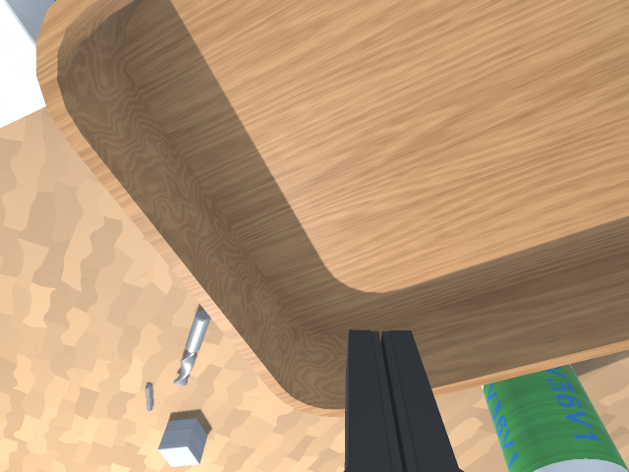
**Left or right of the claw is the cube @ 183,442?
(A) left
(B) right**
(A)

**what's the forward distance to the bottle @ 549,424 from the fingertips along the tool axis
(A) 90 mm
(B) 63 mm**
(A)

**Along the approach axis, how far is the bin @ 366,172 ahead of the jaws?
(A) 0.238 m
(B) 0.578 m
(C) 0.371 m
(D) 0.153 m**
(D)

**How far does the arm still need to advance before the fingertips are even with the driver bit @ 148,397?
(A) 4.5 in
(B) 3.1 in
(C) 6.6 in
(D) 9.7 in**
(C)

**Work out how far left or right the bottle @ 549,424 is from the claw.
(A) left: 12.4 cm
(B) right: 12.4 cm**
(B)

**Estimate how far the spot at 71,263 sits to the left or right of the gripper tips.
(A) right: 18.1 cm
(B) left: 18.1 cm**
(B)

